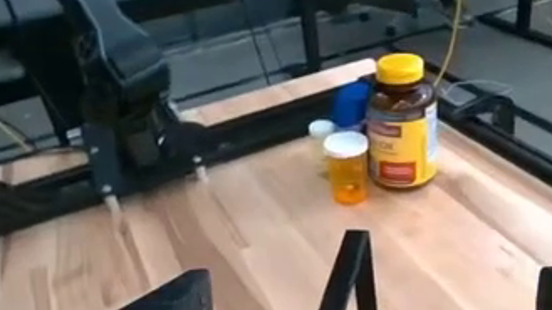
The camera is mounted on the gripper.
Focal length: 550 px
range the surface at (400, 99) to the surface at (507, 155): 6.3 inches.
range the surface at (302, 232) to the surface at (276, 165): 5.5 inches.
range the surface at (512, 193) to the surface at (91, 82): 18.1 inches.
